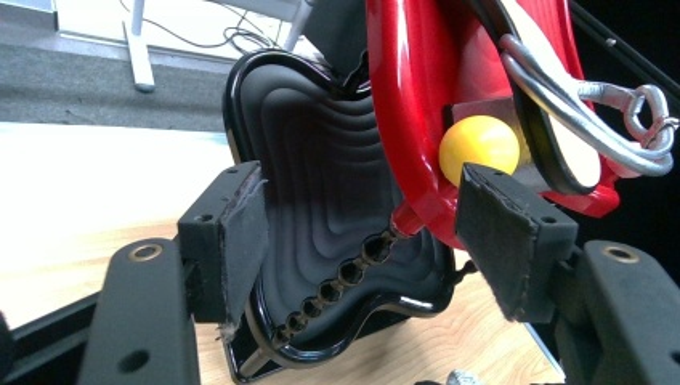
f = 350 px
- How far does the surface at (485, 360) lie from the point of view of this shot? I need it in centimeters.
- 53.6 centimetres or so.
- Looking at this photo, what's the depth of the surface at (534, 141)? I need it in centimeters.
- It's roughly 14.4 centimetres from the lens.
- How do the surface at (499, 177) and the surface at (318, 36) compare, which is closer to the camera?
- The surface at (499, 177) is closer.
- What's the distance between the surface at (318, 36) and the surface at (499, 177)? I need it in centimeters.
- About 231.7 centimetres.
